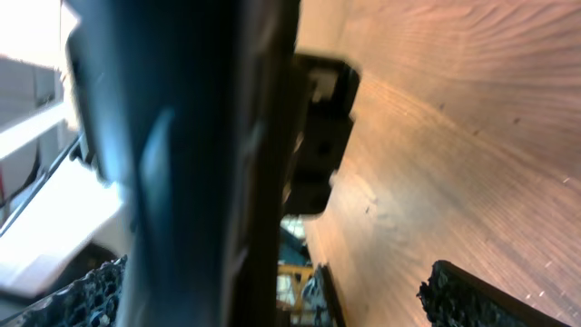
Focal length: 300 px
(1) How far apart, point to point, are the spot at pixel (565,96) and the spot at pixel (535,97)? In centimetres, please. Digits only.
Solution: 2.3
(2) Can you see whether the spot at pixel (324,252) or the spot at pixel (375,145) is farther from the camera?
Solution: spot at pixel (324,252)
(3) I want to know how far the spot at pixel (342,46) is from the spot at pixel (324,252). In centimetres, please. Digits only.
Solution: 49.9
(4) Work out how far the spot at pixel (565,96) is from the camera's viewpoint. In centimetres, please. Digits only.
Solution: 23.1
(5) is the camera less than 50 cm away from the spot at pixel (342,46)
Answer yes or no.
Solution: No.
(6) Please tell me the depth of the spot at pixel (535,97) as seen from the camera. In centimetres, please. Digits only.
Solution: 25.3
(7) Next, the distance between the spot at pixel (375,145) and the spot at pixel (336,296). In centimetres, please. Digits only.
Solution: 27.8
